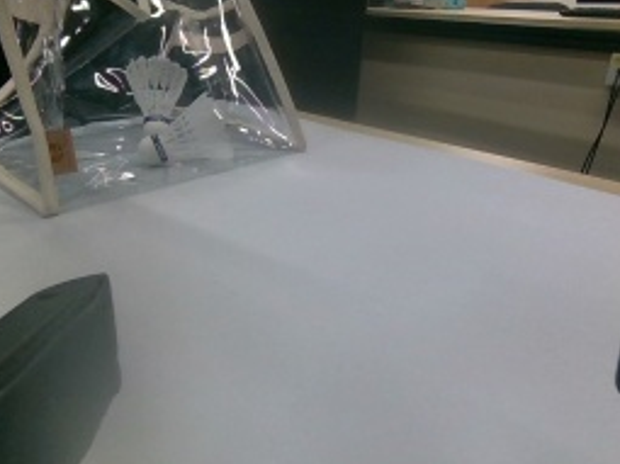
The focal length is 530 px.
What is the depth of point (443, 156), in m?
0.509
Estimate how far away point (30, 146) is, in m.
0.404
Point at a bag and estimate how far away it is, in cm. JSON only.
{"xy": [144, 103], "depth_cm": 42.4}
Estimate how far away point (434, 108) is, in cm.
173.8
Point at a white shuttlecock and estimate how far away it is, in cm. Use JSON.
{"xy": [190, 139], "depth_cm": 45.8}
